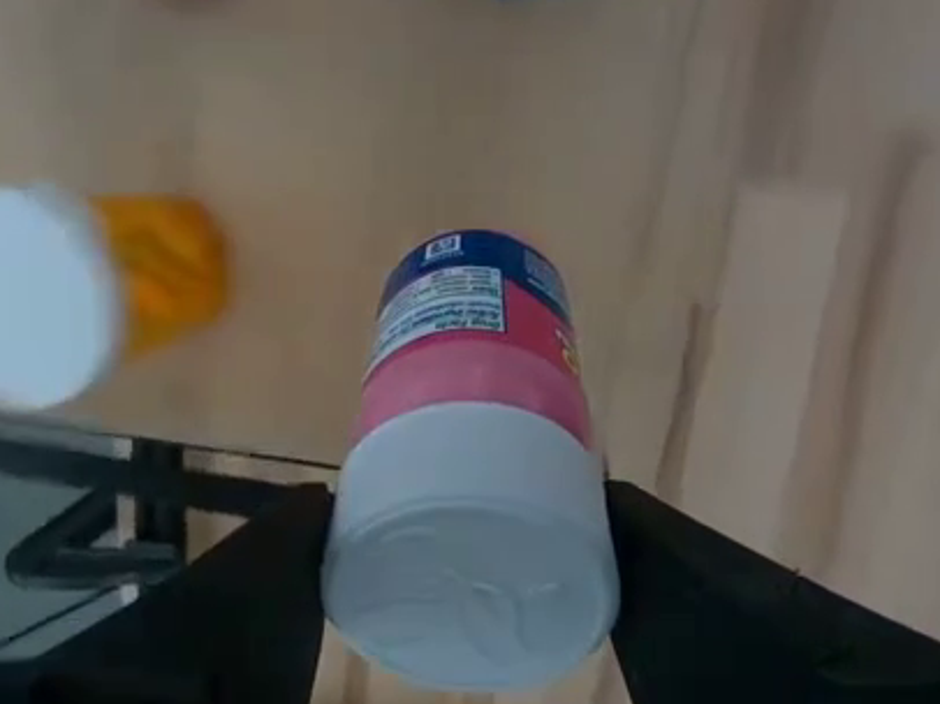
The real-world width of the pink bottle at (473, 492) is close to 3.4 centimetres.
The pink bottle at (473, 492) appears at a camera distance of 8.6 centimetres.
